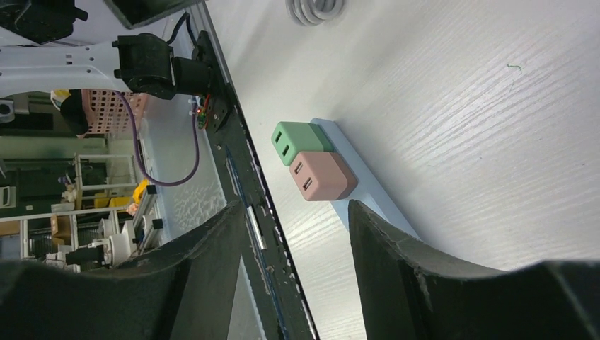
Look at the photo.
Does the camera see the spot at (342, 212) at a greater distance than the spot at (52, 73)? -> No.
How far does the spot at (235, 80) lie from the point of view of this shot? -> It's 503 millimeters away.
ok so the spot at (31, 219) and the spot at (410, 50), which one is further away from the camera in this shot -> The spot at (31, 219), I'd say.
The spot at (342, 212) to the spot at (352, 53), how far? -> Just about 160 millimeters.
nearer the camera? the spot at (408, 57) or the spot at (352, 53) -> I'd say the spot at (408, 57).
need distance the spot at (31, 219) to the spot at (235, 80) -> Straight line: 4039 millimeters.
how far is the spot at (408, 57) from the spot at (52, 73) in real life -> That's roughly 479 millimeters.
